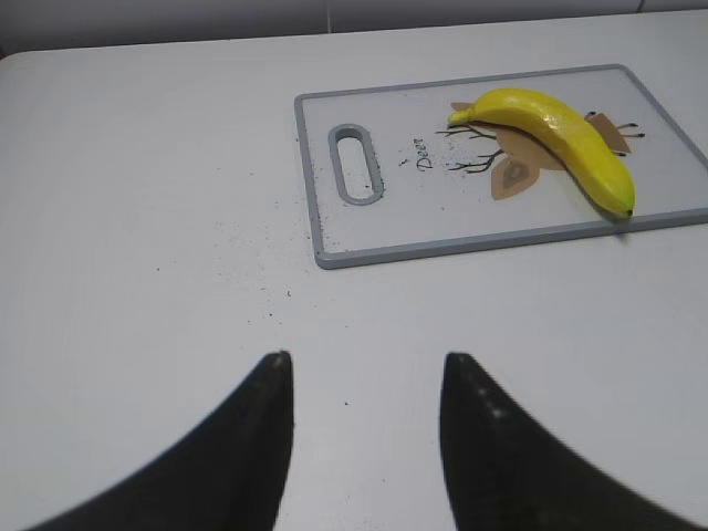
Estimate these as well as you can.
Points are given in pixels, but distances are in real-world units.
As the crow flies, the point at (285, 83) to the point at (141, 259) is 259 millimeters.
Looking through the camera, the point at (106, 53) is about 624 millimeters away.
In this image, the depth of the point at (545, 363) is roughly 376 millimeters.
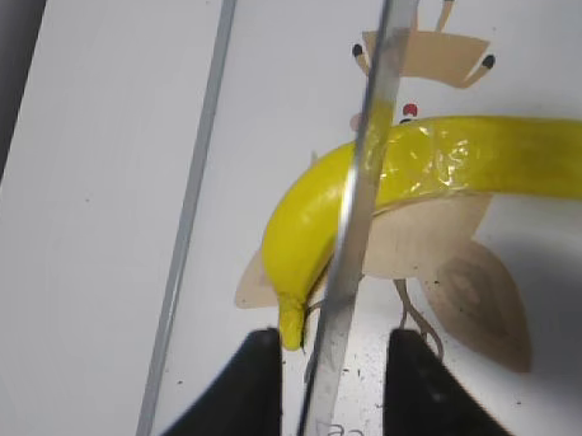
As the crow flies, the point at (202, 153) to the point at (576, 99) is 180 millimeters.
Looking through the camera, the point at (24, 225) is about 366 millimeters away.
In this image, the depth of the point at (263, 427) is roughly 95 millimeters.
